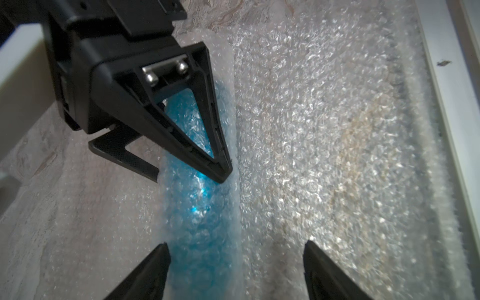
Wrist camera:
tool tip to the bubble wrap near [324, 156] along axis:
62 mm
horizontal and vertical end effector correction for the bubble wrap near [324, 156]:
74 mm right, then 23 mm up
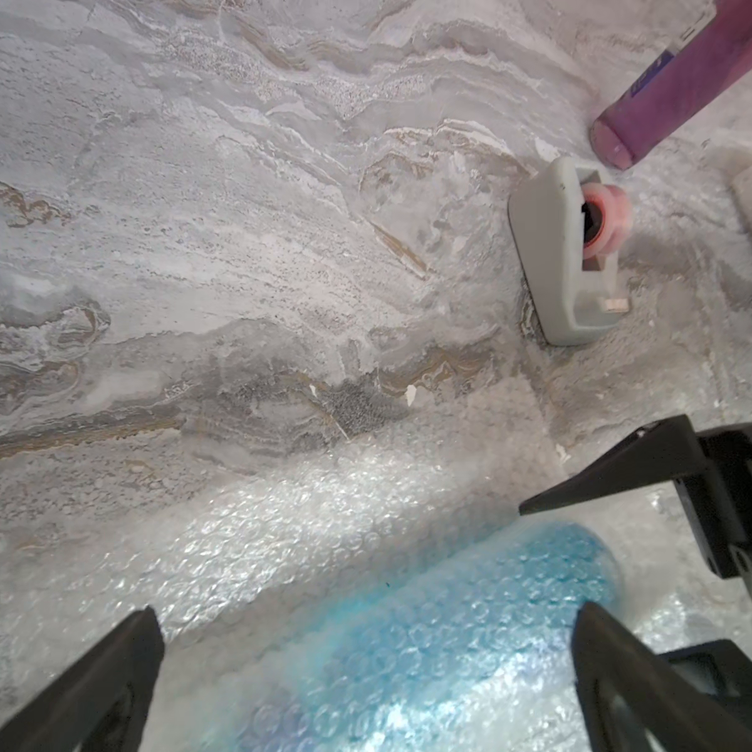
tool tip to the purple wine bottle near [685, 85] along axis:
323 mm
horizontal and vertical end effector correction for the grey tape dispenser near [567, 254]:
139 mm right, then 33 mm up
